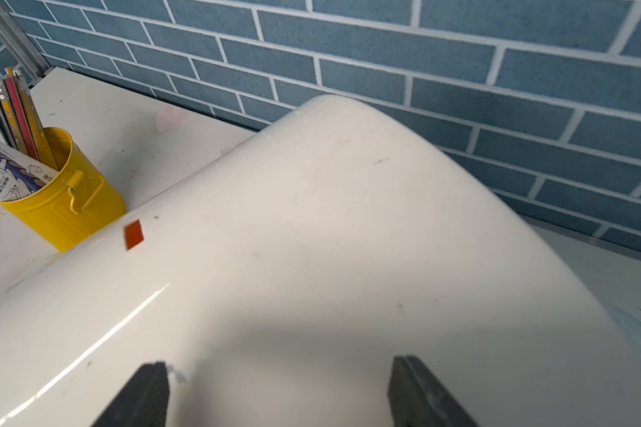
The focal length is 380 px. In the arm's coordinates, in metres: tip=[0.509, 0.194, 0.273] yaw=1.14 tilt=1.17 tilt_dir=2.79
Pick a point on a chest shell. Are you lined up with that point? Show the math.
Chest shell: pixel (308, 277)
Going straight down, the gripper lands at: (276, 382)
Error right in the image ≈ 0.011 m
Error up in the image ≈ 0.027 m
Image right, in the arm's axes = (cos(yaw), sin(yaw)) = (cos(1.14), sin(1.14)) = (0.418, 0.909)
Image up, in the arm's axes = (-sin(yaw), cos(yaw)) = (-0.909, 0.418)
Move = error right · image right + error up · image up = 0.011 · (0.418, 0.909) + 0.027 · (-0.909, 0.418) = (-0.020, 0.021) m
Goal = tip + move = (0.509, 0.194) + (-0.020, 0.021) = (0.489, 0.215) m
Length of the move = √((-0.020)² + 0.021²) = 0.029 m
Lined up (within 0.02 m)? 0.029 ≥ 0.02, so no
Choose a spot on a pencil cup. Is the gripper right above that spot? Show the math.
Pencil cup: pixel (70, 207)
Going straight down, the gripper lands at: (276, 382)
Error right in the image ≈ -0.246 m
Error up in the image ≈ 0.192 m
Image right, in the arm's axes = (cos(yaw), sin(yaw)) = (cos(1.14), sin(1.14)) = (0.418, 0.909)
Image up, in the arm's axes = (-sin(yaw), cos(yaw)) = (-0.909, 0.418)
Move = error right · image right + error up · image up = -0.246 · (0.418, 0.909) + 0.192 · (-0.909, 0.418) = (-0.277, -0.143) m
Goal = tip + move = (0.509, 0.194) + (-0.277, -0.143) = (0.232, 0.051) m
Length of the move = √((-0.277)² + (-0.143)²) = 0.312 m
Lined up (within 0.02 m)? 0.312 ≥ 0.02, so no
